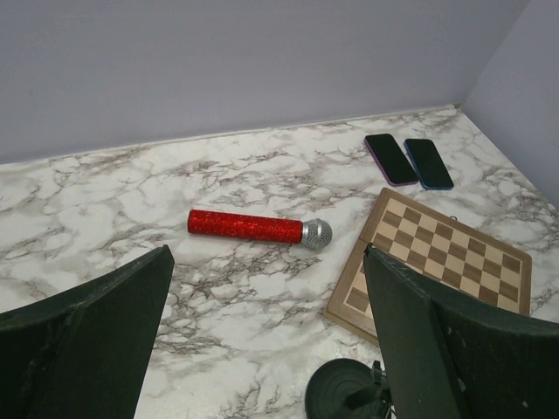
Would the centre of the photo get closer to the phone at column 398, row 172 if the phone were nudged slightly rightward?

No.

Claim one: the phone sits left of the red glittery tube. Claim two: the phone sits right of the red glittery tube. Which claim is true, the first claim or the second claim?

The second claim.

